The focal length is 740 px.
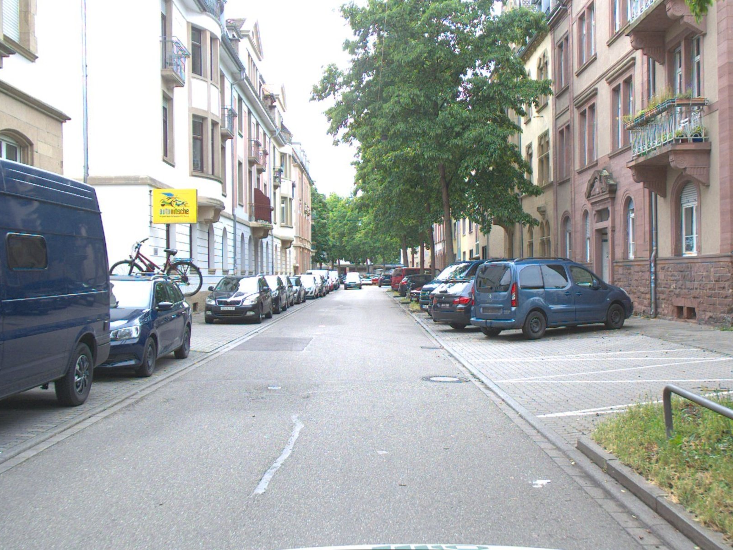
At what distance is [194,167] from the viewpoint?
2990cm

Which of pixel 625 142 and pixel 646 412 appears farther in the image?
pixel 625 142

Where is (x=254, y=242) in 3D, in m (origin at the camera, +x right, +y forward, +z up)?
(-6.59, 43.66, 1.82)

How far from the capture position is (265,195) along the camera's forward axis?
50014 mm

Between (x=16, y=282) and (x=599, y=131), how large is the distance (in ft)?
73.8

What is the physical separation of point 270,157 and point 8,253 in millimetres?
45712

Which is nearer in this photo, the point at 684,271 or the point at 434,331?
the point at 684,271

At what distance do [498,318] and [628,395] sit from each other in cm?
785

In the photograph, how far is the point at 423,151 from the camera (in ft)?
96.8

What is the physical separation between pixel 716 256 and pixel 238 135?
2681 cm

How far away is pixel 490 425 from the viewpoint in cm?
777

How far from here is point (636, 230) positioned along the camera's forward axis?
73.9 feet

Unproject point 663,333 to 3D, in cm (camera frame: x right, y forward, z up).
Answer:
(711, 1752, -135)

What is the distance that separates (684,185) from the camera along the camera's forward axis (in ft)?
64.9

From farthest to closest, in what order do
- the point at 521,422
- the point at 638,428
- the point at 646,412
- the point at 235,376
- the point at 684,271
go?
1. the point at 684,271
2. the point at 235,376
3. the point at 521,422
4. the point at 646,412
5. the point at 638,428

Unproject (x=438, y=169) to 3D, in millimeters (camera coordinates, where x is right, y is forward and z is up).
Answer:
(3174, 32599, 4452)

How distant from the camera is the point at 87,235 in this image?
29.5 feet

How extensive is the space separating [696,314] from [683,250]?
1.94 m

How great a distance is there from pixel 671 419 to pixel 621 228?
18313 millimetres

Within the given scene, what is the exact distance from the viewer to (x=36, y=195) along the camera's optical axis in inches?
302

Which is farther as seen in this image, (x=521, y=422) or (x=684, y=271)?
(x=684, y=271)

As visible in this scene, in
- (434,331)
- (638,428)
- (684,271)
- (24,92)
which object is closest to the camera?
(638,428)

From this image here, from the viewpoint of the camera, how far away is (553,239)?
108ft
